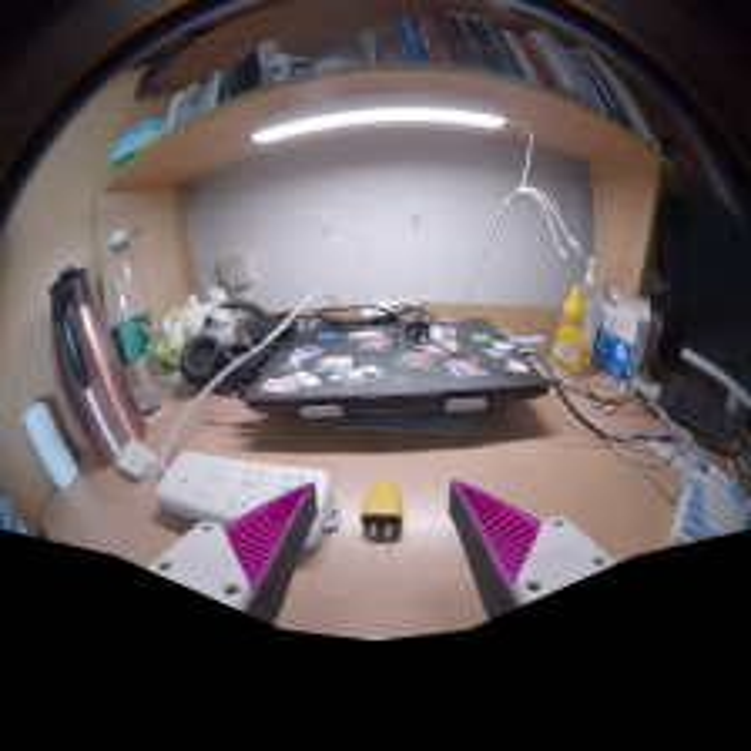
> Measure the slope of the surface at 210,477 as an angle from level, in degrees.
0°
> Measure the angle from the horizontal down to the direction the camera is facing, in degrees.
28°
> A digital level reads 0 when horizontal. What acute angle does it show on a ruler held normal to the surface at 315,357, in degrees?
89°
